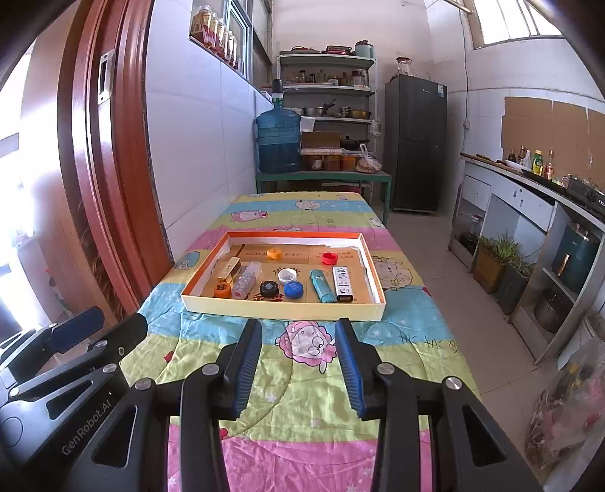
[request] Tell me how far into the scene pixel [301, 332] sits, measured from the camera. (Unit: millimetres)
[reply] approximately 296 mm
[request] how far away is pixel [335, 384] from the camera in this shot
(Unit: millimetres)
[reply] approximately 229 mm
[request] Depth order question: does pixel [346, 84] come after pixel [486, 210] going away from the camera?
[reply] yes
